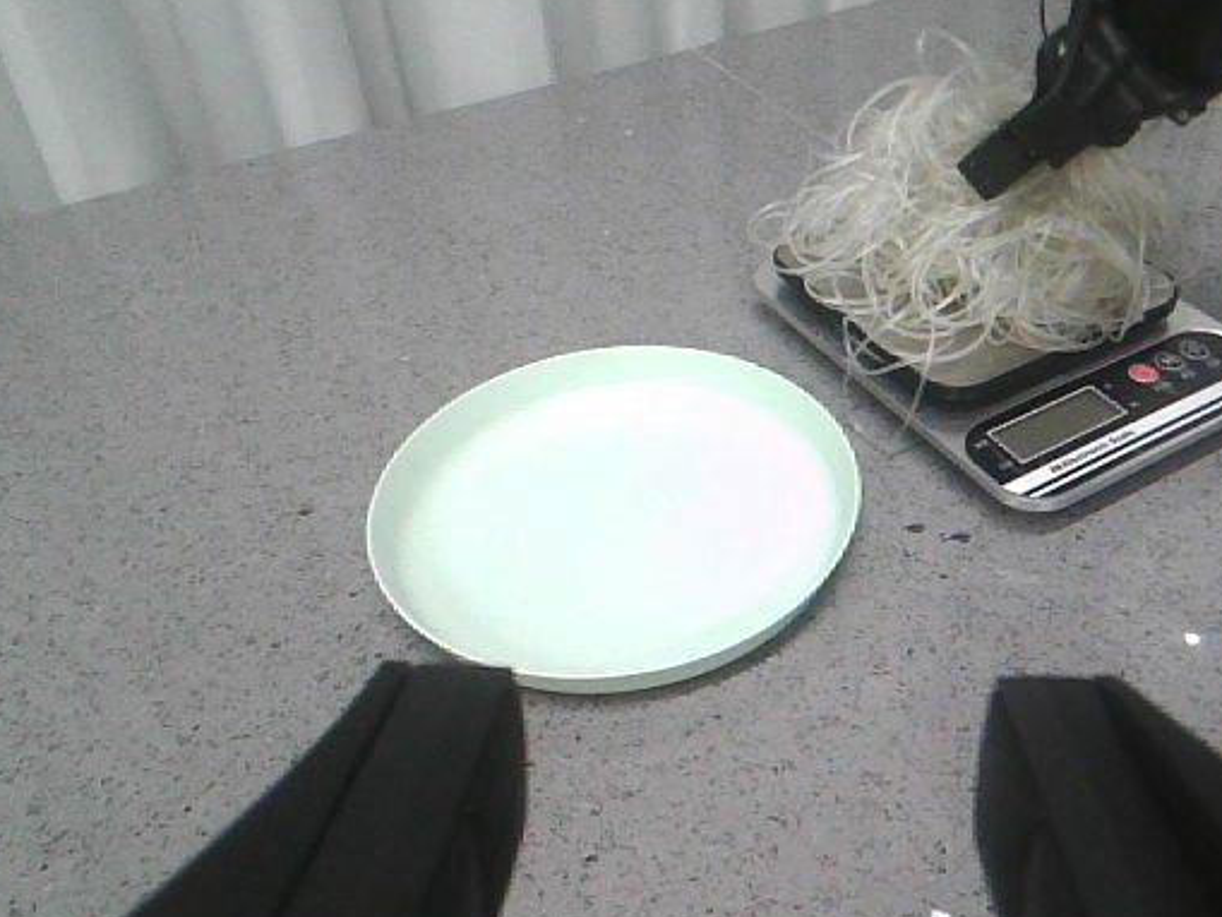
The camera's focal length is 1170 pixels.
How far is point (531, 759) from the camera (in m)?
0.375
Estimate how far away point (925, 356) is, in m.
0.470
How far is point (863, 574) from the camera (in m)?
0.430
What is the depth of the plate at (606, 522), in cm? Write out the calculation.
Actual size ~ 17.8 cm
Edge pixels: (368, 519), (855, 519)
Apparent size = 855 - 368 = 487 px
Distance from the camera = focal length * actual size / apparent size = 1170 * 17.8 / 487 = 42.8 cm
